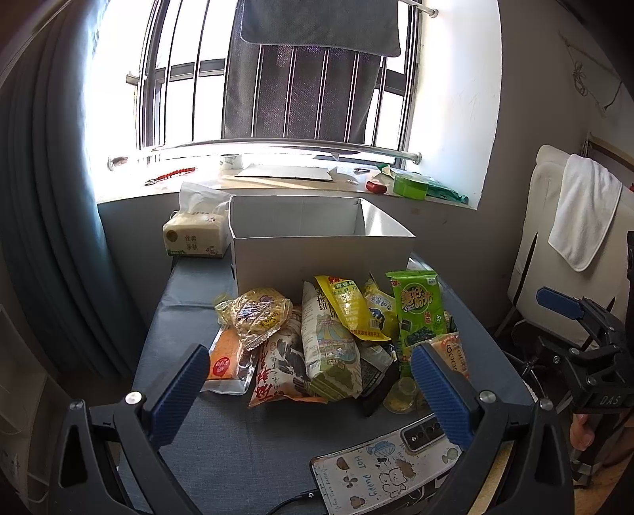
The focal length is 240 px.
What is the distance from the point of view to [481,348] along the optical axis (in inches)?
12.87

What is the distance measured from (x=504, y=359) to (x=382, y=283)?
0.881ft

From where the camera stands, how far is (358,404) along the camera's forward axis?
0.813 feet

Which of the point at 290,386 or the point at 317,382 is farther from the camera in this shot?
the point at 290,386

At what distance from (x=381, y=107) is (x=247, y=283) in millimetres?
938

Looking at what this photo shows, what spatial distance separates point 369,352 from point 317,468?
13.7 centimetres

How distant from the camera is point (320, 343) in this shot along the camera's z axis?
234 millimetres

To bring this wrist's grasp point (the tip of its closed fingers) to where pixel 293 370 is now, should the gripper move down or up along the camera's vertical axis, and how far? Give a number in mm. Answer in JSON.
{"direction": "down", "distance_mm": 63}

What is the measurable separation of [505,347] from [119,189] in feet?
6.090

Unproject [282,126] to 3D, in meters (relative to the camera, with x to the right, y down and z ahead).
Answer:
(-0.115, -0.580, 0.826)

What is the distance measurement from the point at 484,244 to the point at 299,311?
814mm

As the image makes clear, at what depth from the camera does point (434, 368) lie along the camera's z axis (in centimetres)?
8.6

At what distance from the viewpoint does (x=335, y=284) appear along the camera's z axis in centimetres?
32.2

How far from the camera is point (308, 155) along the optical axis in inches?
37.58

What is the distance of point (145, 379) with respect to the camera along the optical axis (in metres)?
0.232

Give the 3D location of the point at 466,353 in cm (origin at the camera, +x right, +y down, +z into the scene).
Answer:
(24.7, 12.6, 31.9)

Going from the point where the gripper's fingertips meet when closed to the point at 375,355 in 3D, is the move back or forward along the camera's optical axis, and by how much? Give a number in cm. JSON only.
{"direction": "forward", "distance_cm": 12.3}

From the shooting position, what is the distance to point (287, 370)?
0.768ft

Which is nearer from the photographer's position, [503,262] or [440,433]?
[440,433]

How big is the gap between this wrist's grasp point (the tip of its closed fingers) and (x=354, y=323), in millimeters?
151

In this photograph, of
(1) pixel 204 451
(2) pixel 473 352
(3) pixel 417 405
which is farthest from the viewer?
(2) pixel 473 352

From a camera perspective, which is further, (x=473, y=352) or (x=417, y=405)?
(x=473, y=352)

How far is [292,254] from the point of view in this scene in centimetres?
33.3

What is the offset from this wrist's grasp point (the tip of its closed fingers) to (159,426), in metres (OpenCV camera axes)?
(-0.050, 0.015, -0.074)

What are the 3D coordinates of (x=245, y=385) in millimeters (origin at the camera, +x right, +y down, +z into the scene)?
(-67, 111, 220)

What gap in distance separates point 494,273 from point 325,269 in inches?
36.22

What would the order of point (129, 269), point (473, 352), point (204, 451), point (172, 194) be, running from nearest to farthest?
point (204, 451) < point (473, 352) < point (172, 194) < point (129, 269)
